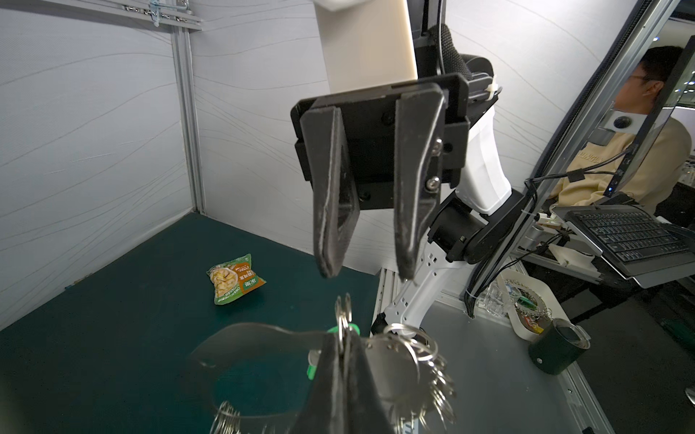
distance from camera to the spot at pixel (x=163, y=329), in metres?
I'd say 0.548 metres.

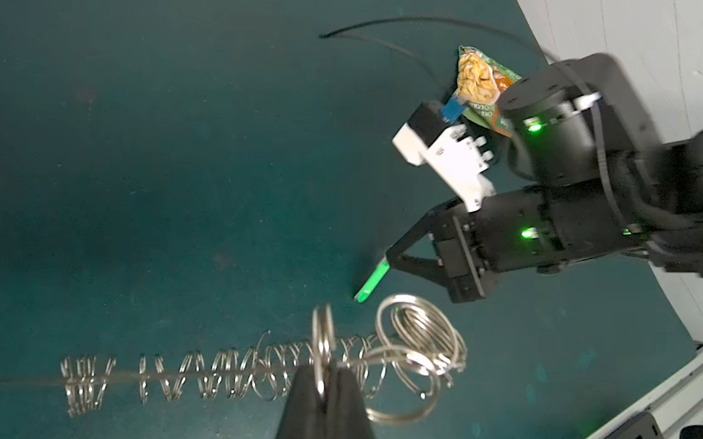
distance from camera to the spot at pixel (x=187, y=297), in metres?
I'd say 0.358 metres.

